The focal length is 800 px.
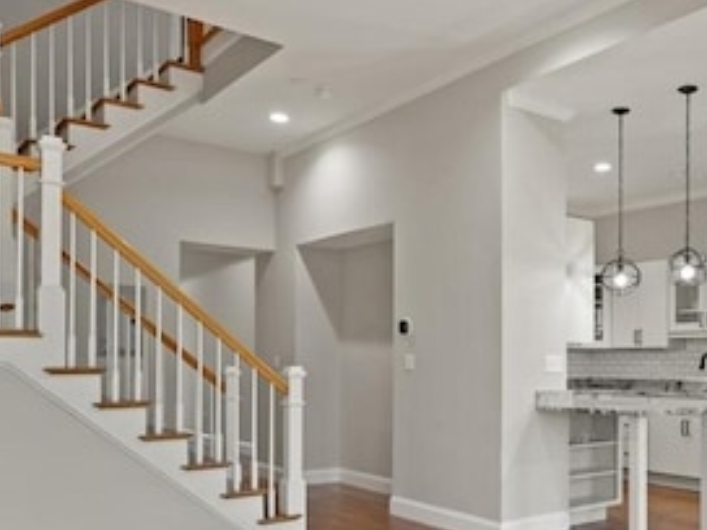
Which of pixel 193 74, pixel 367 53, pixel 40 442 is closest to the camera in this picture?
pixel 40 442

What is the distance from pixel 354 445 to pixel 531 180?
3.44 m

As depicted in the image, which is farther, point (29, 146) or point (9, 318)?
point (29, 146)

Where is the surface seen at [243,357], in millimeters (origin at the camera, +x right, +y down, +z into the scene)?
(-674, 608, 5395)

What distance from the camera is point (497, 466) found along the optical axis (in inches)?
199

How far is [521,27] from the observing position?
16.0ft

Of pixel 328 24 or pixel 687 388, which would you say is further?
pixel 687 388

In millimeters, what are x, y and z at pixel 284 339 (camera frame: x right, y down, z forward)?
(-599, 712, 7792)

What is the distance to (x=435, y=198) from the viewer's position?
19.2 ft

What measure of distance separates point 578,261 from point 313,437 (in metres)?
3.00

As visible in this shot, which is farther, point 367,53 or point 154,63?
point 154,63

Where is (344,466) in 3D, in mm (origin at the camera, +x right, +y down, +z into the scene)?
(-64, 1933, 7712)

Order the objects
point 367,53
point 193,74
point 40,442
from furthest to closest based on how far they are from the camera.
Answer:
point 193,74 → point 367,53 → point 40,442

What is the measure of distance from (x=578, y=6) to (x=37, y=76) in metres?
4.54

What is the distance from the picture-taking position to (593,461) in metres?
5.60

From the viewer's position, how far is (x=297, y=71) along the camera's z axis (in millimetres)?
5900

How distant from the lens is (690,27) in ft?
13.0

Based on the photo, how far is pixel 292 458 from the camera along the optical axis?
5.30 metres

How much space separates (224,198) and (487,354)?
3.54 meters

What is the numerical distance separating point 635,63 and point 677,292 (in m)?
3.66

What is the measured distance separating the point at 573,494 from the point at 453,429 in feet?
3.25

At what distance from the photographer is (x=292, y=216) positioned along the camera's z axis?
7.79 metres

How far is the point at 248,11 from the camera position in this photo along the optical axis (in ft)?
16.4
